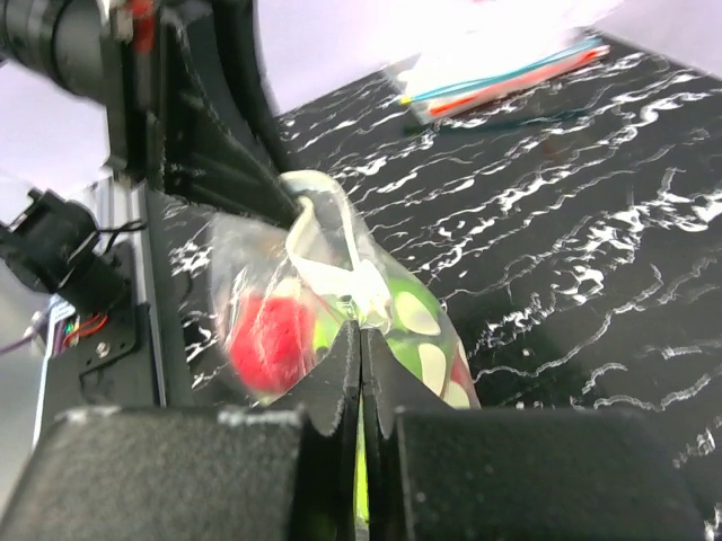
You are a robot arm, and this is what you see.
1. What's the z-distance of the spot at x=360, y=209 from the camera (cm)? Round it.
54 cm
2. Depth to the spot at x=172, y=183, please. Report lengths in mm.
241 mm
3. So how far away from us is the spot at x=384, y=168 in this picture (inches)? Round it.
23 in
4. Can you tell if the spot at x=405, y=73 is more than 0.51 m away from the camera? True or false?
true
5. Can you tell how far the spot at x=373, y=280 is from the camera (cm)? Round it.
16 cm
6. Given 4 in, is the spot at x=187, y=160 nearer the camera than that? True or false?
false
